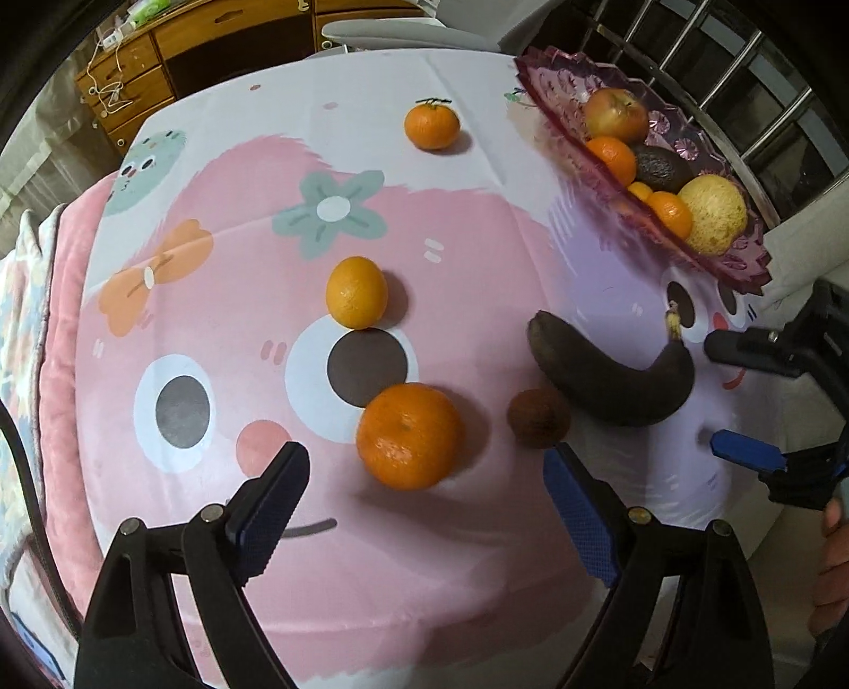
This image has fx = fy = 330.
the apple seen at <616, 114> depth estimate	7.0 in.
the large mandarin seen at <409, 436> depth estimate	4.9 in.
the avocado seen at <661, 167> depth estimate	7.0 in.
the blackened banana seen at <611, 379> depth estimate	5.9 in.
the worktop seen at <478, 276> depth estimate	7.2 in.
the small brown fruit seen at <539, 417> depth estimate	5.6 in.
